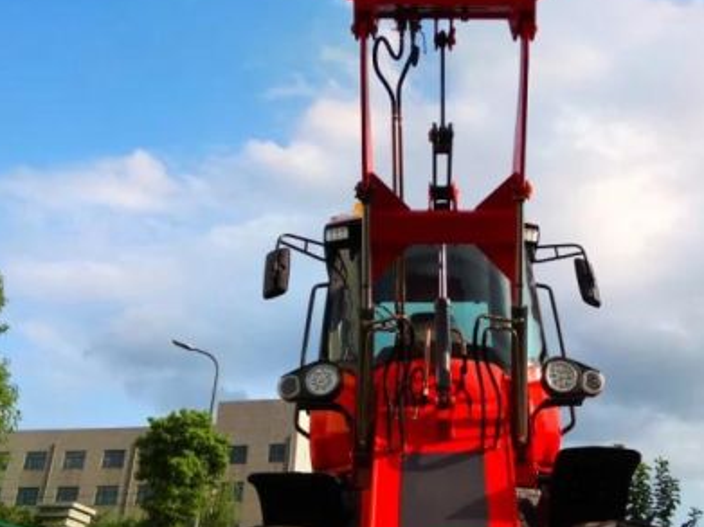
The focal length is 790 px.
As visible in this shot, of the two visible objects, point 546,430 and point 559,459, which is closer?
point 559,459

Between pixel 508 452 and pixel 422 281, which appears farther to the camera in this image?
pixel 422 281

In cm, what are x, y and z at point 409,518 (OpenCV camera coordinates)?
(34, 140, 443)

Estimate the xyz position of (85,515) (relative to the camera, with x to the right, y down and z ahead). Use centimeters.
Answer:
(-358, 344, 1166)

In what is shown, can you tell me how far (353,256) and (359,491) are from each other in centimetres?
170

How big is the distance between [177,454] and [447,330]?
76.1 ft

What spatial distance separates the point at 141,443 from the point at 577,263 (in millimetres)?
24144

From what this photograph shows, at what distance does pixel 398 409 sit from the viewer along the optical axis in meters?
4.88

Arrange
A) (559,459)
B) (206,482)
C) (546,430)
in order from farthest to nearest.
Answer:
(206,482)
(546,430)
(559,459)

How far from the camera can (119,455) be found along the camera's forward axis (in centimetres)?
6246

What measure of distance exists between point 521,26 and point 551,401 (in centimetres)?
237

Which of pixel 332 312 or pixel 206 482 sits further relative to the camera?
pixel 206 482

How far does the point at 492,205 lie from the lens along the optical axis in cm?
474

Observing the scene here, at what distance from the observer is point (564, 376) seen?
4767mm

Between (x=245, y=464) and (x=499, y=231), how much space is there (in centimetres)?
5443

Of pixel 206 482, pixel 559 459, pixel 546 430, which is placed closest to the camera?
pixel 559 459

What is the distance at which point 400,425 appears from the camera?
4.85 meters

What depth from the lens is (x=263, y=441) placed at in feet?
189

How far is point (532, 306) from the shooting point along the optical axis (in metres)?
5.86

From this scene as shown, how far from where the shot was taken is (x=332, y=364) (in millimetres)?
4925

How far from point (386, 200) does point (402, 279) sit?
61 cm

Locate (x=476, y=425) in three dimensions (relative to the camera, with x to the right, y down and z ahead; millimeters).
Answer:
(778, 989, 4846)

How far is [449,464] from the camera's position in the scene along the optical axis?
462cm
